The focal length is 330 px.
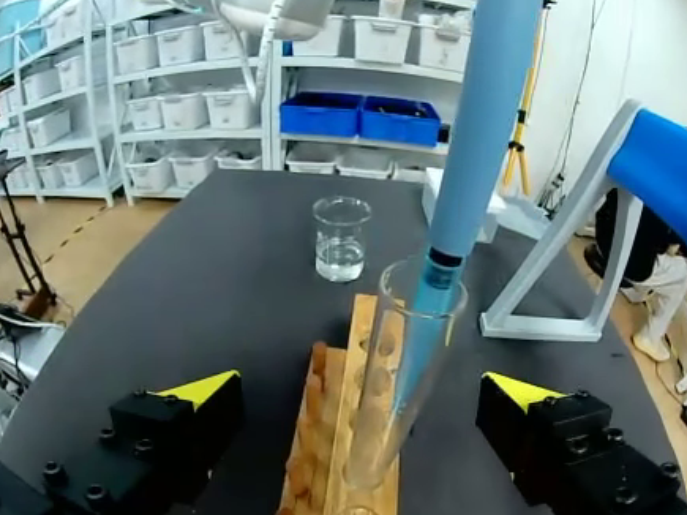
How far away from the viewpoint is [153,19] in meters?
1.69

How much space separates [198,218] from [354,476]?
47.2 centimetres

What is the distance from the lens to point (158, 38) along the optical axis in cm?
145.7

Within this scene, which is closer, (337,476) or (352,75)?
(337,476)

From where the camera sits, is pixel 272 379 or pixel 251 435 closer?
pixel 251 435

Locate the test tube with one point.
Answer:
[405, 349]

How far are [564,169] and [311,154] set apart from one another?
190.6 centimetres

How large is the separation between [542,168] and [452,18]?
146.3cm

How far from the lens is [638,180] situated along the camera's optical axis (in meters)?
0.17

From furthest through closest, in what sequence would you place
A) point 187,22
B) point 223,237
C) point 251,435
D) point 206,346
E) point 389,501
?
1. point 187,22
2. point 223,237
3. point 206,346
4. point 251,435
5. point 389,501

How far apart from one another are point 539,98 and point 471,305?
88.48 inches

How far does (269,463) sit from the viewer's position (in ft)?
0.70

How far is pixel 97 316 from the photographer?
1.031 feet

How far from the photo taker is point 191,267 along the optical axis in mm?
400

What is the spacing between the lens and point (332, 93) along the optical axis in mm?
2044

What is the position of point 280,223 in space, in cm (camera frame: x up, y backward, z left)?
(5.2, -49.9, 9.6)

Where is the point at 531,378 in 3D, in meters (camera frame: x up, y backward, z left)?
(-0.121, -0.279, -0.186)

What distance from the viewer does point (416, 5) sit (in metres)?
1.43
